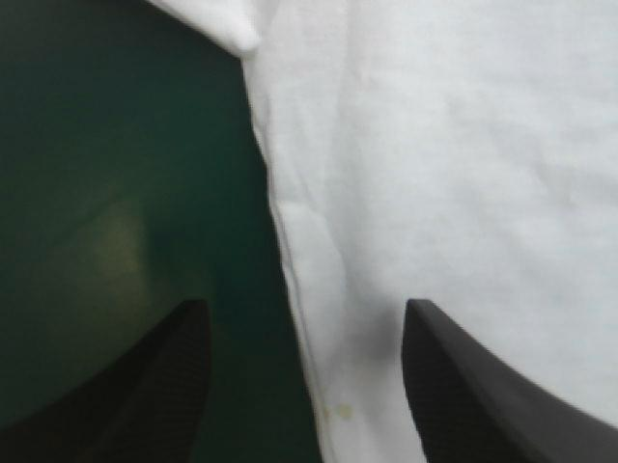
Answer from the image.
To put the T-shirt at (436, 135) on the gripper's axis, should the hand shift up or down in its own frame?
Up.
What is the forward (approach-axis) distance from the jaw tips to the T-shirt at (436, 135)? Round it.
3 centimeters.
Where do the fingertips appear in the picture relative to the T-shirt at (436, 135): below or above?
Below.
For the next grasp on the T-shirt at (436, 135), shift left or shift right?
Right.
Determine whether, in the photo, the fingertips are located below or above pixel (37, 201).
Below.
